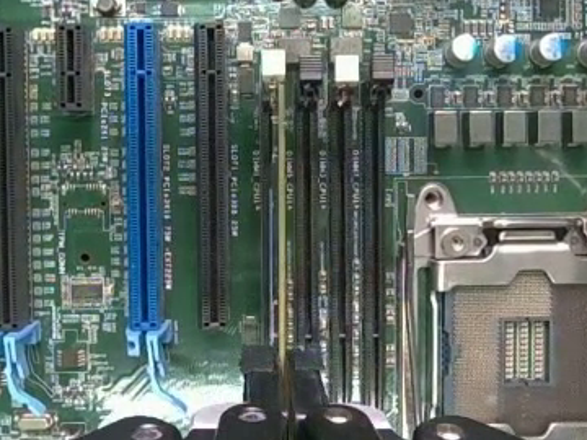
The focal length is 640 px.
Q1. In this picture, how far from the camera is the white clip located at <274, 66> (cm)?
A1. 17.5

Q2. How much distance lies between the white clip located at <274, 66> and the motherboard located at <92, 211>, point to point (cm)?
A2. 7.2

Q3. What distance separates the motherboard located at <92, 211> from the camera (cm)?
A3. 19.4

Q4. In three-dimensional space, how far apart are the empty processor socket located at <527, 334> and the spot at pixel <476, 118> (cm)?
A4. 6.9

Q5. how far is it the spot at pixel <560, 276> to the spot at pixel <2, 132>
(in cm)
A5. 17.3

Q6. Estimate the true distance between the spot at pixel <2, 243> and the spot at pixel <229, 378>. (in cm)
A6. 8.0

